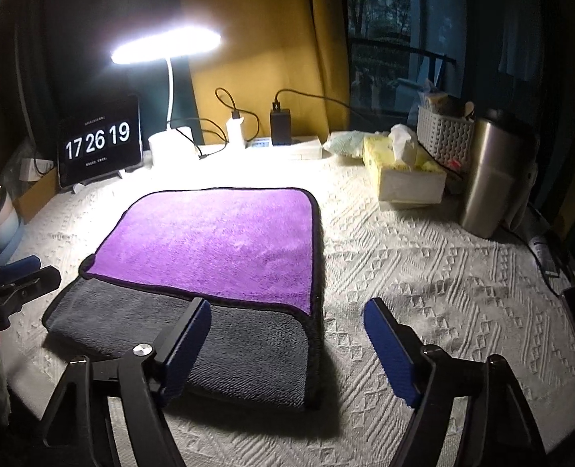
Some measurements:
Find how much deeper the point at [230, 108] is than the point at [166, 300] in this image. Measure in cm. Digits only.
26

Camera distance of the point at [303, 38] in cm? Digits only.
33

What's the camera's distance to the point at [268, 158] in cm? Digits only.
45

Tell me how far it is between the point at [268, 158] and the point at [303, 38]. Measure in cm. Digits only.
24

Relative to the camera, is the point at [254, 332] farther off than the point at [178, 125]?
No

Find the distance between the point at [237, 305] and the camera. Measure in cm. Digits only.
21

